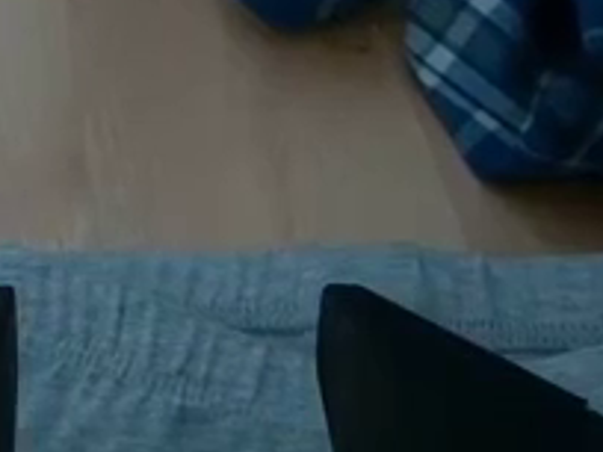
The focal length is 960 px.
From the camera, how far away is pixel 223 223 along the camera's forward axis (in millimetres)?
237

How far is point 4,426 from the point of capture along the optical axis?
0.091 metres

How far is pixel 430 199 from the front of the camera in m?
0.248

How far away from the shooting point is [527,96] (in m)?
0.246

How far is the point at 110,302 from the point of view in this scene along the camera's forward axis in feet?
0.719

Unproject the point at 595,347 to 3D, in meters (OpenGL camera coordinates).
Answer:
(0.059, -0.025, -0.223)

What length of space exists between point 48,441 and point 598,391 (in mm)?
113

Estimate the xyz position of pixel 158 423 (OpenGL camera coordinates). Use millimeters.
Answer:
(-31, -42, -205)

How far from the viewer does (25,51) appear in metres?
0.263

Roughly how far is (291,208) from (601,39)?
3.04 inches

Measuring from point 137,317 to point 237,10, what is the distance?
0.106 m

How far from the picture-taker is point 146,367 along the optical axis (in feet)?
0.693

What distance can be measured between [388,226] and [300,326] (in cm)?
3.6

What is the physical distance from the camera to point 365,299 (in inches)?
4.15

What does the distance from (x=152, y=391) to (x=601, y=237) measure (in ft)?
0.367

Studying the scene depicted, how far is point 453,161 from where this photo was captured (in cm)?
25.5

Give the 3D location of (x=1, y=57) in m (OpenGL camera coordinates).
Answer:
(-0.085, 0.048, -0.261)

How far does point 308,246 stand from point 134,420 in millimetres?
61
